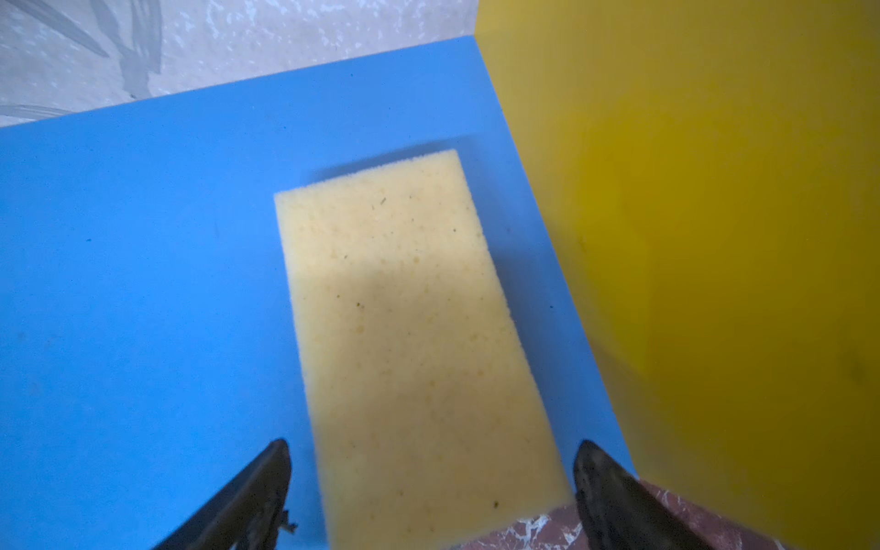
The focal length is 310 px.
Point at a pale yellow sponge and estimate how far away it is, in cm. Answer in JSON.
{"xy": [409, 333], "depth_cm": 9.9}
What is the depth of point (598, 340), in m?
0.112
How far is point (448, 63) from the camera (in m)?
0.157
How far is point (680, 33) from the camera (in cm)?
6.2
